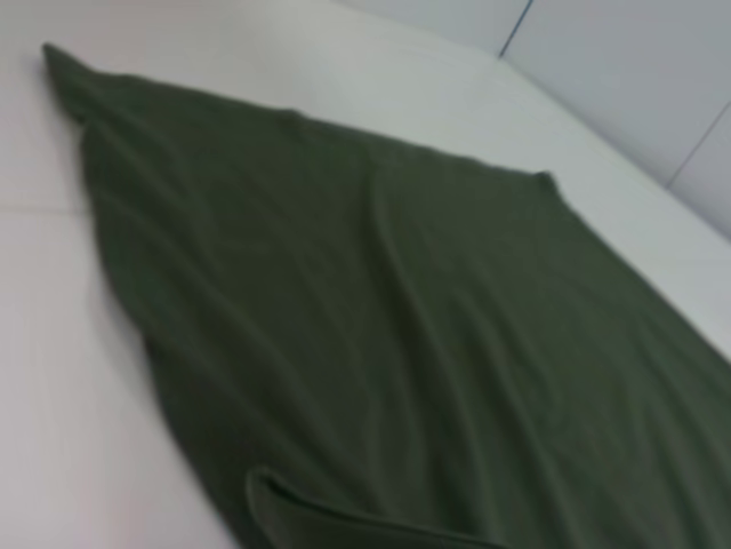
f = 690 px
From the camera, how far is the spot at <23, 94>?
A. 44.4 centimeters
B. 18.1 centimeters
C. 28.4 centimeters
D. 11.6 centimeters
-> A
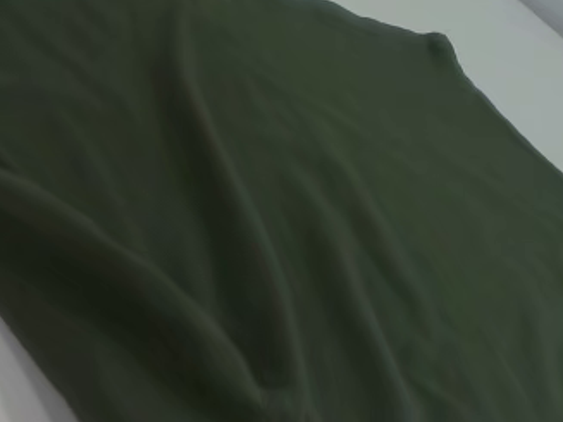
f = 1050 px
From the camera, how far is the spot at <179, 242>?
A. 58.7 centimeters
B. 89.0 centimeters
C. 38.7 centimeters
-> C
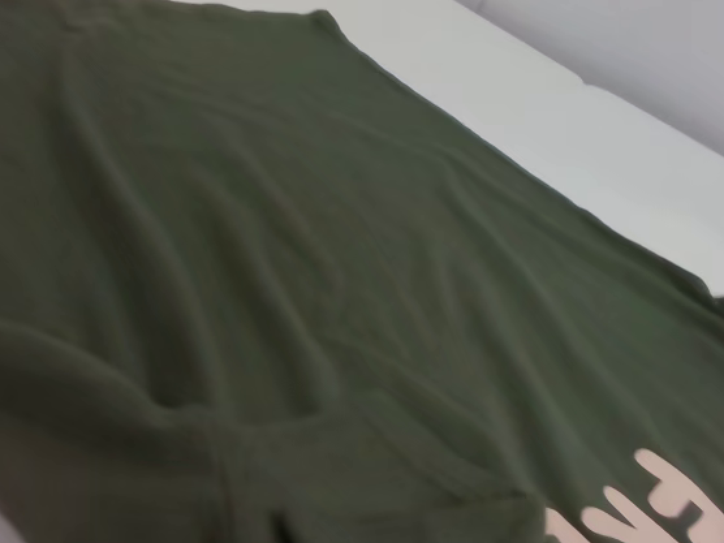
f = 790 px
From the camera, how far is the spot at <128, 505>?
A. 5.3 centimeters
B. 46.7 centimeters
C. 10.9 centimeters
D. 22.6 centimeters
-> D
